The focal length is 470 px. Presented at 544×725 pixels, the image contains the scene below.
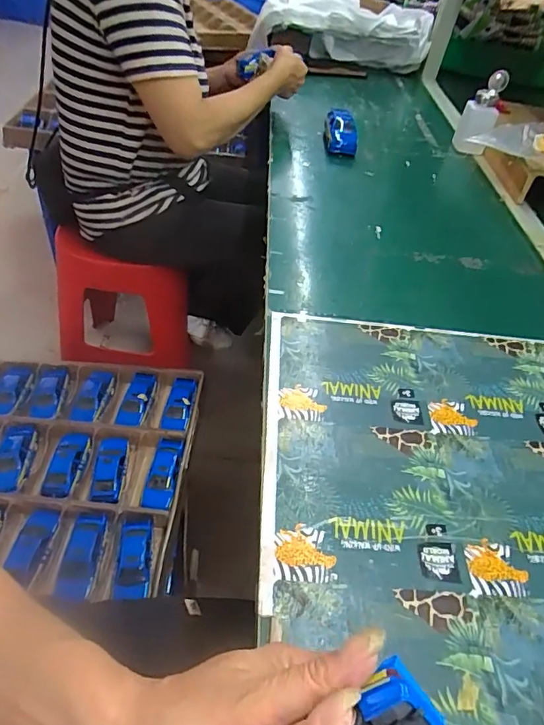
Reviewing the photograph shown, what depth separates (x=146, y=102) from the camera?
0.756m

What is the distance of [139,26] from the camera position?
0.657 meters

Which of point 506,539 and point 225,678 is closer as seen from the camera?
point 225,678

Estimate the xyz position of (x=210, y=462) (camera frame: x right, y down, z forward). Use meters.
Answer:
(-0.161, 0.260, 1.223)

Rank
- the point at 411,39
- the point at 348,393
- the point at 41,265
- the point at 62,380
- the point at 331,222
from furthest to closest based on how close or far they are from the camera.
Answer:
1. the point at 41,265
2. the point at 411,39
3. the point at 62,380
4. the point at 331,222
5. the point at 348,393

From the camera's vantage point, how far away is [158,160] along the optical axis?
0.844 metres

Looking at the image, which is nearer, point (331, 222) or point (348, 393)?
point (348, 393)

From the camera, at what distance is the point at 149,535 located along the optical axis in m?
0.711

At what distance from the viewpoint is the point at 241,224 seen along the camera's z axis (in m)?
0.987

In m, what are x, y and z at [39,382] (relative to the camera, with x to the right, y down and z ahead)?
(-0.469, 0.041, 0.948)

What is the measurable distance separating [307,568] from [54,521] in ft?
1.788

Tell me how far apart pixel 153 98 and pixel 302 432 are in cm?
61.8

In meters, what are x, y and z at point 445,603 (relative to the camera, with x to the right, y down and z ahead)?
(0.122, 0.169, 0.331)

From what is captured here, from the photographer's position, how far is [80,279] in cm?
102.7

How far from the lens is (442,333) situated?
20.96 inches

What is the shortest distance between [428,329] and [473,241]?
219 mm

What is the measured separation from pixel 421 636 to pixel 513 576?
0.092 metres

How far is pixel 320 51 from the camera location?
1.257 metres

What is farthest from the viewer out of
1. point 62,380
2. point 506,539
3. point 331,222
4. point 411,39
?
point 411,39

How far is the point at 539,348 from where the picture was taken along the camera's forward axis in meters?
0.532

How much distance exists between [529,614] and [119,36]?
2.777 feet

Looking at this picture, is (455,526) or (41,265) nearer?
(455,526)

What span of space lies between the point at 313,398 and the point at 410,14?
4.371 ft
